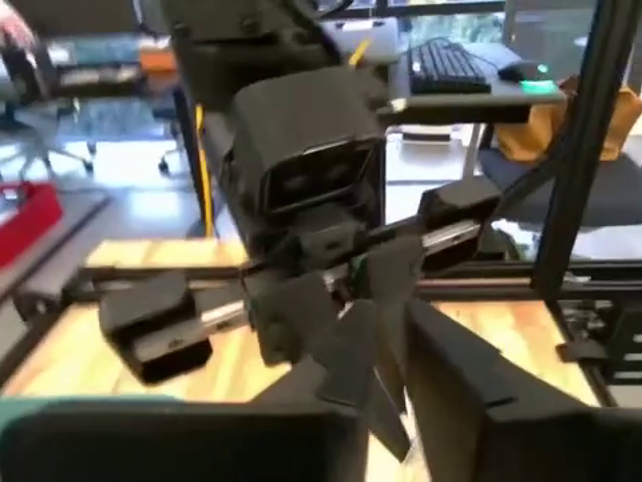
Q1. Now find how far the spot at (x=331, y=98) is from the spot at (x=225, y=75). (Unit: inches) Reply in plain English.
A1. The distance separating the spot at (x=225, y=75) and the spot at (x=331, y=98) is roughly 2.4 in.

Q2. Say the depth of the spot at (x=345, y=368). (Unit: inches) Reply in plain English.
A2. The camera is separated from the spot at (x=345, y=368) by 2.7 in.

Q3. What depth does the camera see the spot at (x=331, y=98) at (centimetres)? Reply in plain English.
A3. From the lens, the spot at (x=331, y=98) is about 16.2 cm away.

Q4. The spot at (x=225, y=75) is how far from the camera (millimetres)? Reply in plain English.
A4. From the viewpoint of this photo, the spot at (x=225, y=75) is 194 mm away.

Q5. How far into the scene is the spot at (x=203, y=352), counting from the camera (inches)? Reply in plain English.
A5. The spot at (x=203, y=352) appears at a camera distance of 8.0 in.

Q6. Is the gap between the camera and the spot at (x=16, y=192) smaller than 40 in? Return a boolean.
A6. false

